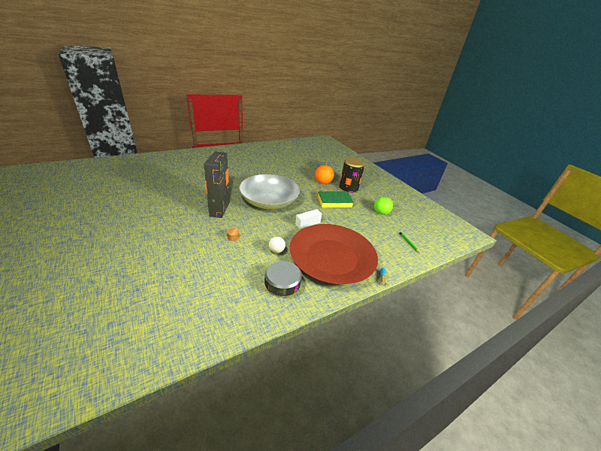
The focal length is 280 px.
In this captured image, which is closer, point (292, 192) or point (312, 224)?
point (312, 224)

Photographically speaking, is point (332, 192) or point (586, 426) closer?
point (332, 192)

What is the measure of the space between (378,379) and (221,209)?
1183 mm

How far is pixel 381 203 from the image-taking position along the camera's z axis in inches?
36.41

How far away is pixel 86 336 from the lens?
520 millimetres

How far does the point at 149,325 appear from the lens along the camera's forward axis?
54.9 centimetres

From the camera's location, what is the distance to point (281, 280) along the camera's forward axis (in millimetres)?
630

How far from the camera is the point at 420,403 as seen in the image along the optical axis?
0.985ft

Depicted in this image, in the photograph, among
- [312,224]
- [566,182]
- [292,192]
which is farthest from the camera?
[566,182]

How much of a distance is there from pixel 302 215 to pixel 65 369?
606mm

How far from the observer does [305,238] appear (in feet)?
2.597

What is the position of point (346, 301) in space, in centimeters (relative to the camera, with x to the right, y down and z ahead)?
(10.5, 17.2, 64.7)

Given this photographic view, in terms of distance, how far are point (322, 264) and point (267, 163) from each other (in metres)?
0.609

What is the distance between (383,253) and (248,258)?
0.372m

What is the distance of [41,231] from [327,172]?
2.789 feet

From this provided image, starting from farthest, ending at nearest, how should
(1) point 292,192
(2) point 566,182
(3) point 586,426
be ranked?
1. (2) point 566,182
2. (3) point 586,426
3. (1) point 292,192

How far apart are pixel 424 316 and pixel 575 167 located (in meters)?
1.288

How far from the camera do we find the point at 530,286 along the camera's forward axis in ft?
6.848

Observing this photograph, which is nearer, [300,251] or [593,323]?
[300,251]

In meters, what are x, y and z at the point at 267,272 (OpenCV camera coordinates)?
(-0.074, 0.107, 0.645)

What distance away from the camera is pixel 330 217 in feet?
2.988

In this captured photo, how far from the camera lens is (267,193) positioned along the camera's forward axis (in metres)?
0.981

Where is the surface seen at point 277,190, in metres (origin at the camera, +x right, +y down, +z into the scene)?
(-0.080, -0.122, 0.994)
